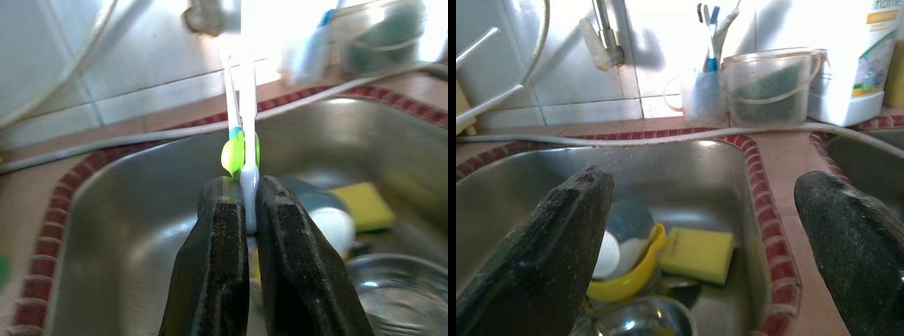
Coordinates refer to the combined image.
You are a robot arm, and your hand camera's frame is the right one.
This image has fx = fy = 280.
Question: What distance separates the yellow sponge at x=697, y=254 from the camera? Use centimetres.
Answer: 36.0 cm

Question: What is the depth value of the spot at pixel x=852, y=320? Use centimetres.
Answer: 7.1 cm

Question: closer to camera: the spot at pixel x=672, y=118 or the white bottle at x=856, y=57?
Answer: The white bottle at x=856, y=57

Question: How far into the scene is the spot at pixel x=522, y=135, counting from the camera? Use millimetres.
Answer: 450 mm

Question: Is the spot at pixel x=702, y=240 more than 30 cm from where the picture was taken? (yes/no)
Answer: Yes

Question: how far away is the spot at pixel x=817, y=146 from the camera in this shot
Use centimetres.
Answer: 32.2 cm

